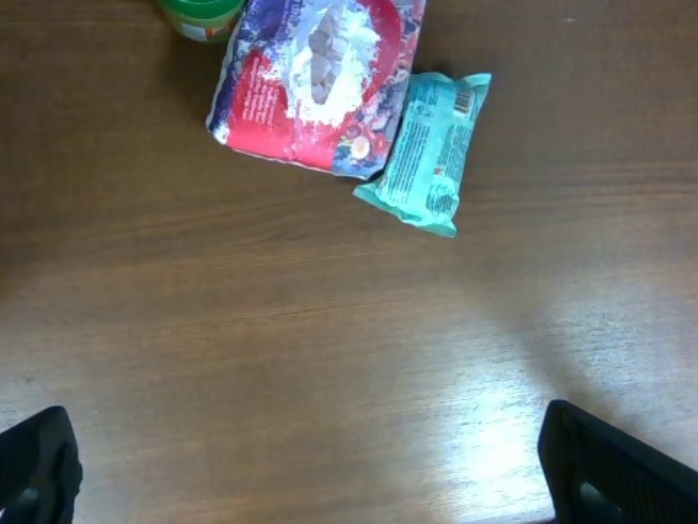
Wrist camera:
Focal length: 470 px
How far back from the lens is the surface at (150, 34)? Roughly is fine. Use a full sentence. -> Relative to the camera, the surface at (150, 34) sits at a depth of 34 centimetres.
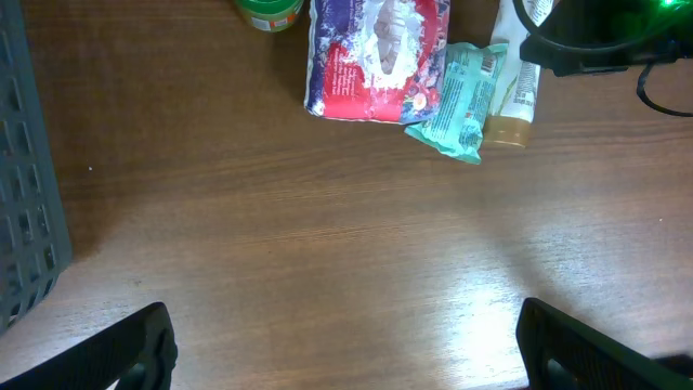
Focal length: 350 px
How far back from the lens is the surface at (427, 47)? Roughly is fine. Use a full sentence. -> Relative to the camera, the surface at (427, 47) sits at a depth of 31 centimetres.
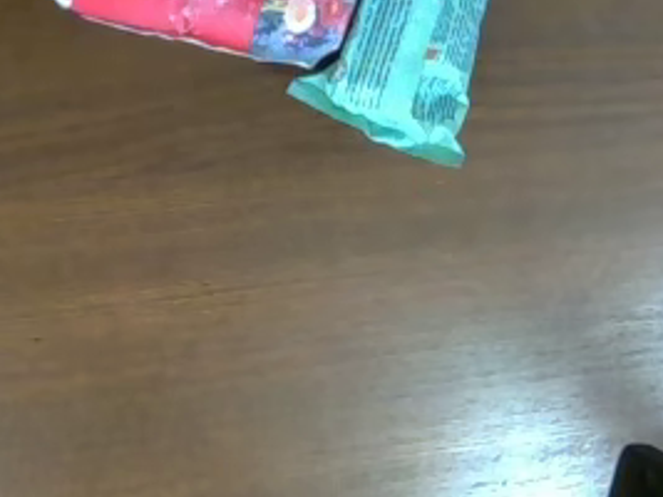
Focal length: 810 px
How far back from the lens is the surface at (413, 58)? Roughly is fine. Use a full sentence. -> Relative to the camera, the surface at (413, 58) sits at a depth of 36 centimetres.
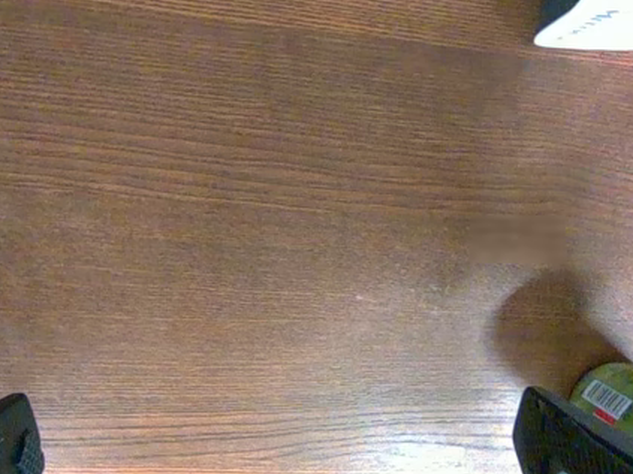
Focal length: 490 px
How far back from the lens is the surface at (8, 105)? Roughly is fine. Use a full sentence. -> Relative to the camera, the surface at (8, 105) sits at a depth of 26 centimetres.
